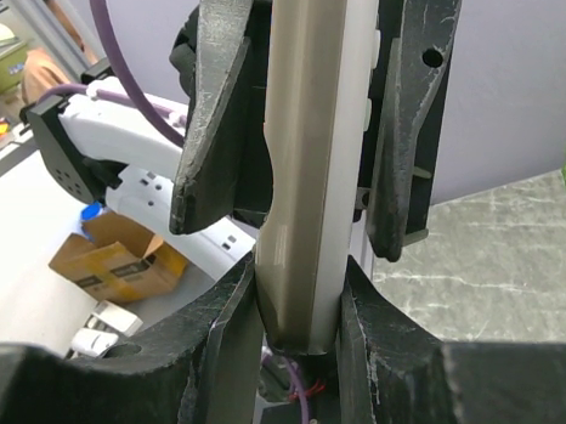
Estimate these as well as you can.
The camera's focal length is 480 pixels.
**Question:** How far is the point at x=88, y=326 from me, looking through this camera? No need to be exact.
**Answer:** 95 cm

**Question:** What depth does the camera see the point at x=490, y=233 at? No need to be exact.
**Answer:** 61 cm

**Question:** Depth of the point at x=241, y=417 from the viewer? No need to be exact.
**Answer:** 10 cm

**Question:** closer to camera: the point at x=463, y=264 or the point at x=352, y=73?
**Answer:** the point at x=352, y=73

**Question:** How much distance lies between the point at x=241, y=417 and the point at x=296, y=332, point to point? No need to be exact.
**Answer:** 2 cm

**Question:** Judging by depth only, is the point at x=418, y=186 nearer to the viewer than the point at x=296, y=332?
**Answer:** no

